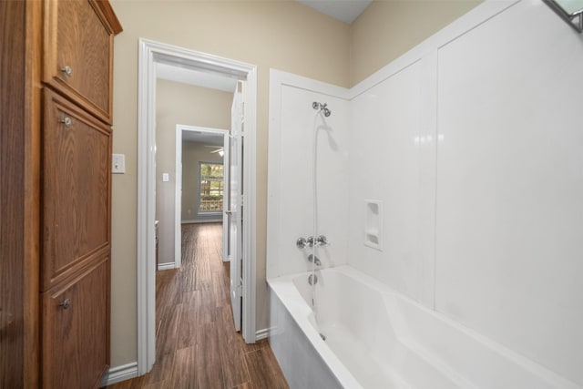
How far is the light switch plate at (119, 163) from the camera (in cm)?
124.5
